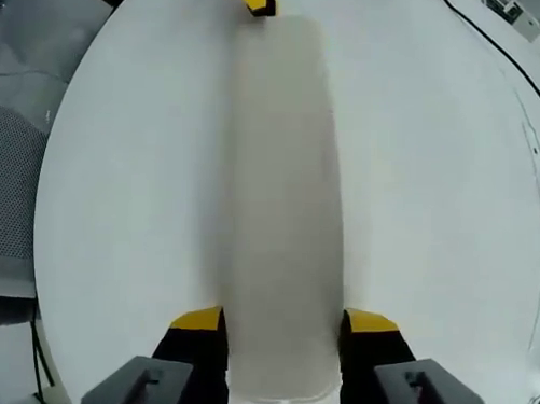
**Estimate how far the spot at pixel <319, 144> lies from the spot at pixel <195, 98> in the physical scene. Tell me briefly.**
The distance is about 4 inches.

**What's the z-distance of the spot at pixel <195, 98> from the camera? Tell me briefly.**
I'd say 6 inches.

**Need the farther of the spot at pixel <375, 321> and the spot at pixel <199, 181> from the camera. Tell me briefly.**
The spot at pixel <199, 181> is farther.

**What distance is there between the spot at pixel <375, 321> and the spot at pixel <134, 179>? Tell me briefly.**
Just about 7 inches.

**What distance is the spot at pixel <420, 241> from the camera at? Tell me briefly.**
Approximately 5 inches.

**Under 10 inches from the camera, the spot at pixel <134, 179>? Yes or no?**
yes

